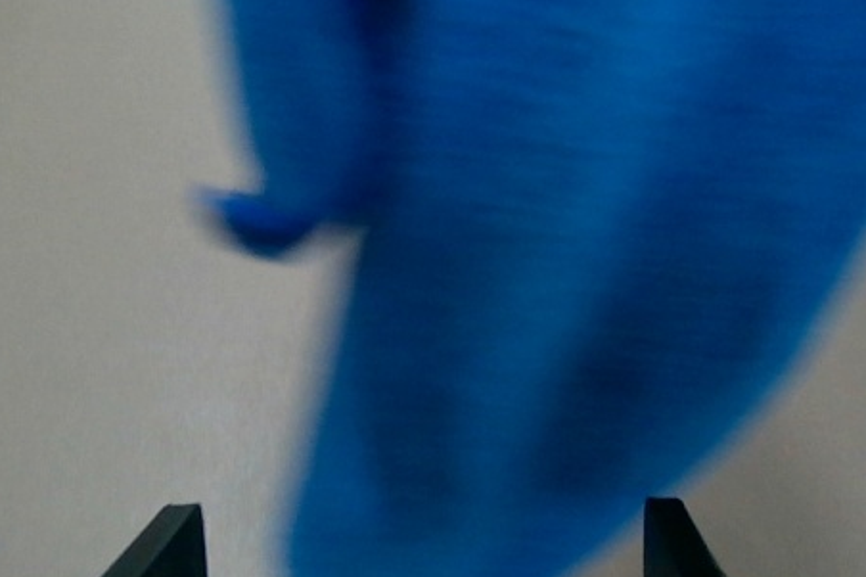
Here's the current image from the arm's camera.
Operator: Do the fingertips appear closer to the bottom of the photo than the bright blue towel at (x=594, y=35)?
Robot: yes
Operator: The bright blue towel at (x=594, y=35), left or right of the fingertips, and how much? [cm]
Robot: right by 2.8 cm
